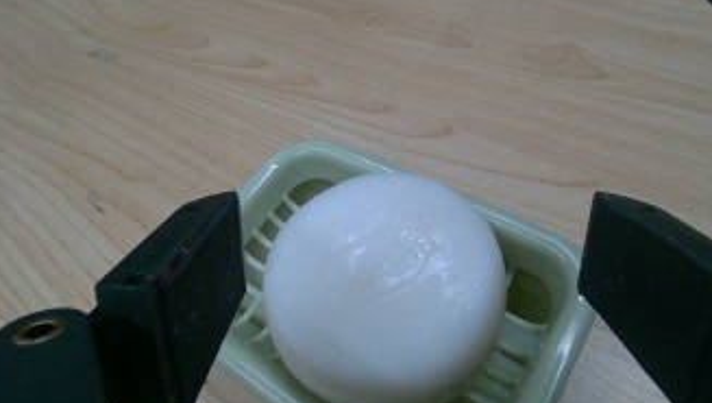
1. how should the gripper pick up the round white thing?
close the jaws gently on its opposite sides, since the smooth surface might slip.
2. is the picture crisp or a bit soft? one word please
soft
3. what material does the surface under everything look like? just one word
wood
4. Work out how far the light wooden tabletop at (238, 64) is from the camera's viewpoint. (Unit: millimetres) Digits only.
273
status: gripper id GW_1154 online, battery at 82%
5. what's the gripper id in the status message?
it's GW_1154
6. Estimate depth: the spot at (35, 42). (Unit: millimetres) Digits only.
335
